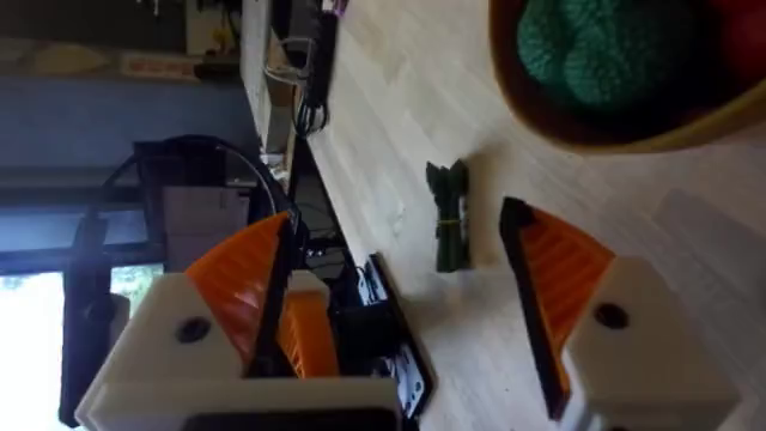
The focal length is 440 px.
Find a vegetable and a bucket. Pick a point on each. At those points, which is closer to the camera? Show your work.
Vegetable: pixel (449, 216), depth ≈ 40.2 cm
Bucket: pixel (670, 138), depth ≈ 13.0 cm
Depths: 13.0 < 40.2
Closer to the camera: bucket
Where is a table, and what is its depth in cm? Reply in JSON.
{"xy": [395, 109], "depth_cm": 54.9}
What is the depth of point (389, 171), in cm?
56.4
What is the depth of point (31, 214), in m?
2.489
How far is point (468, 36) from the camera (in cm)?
40.7
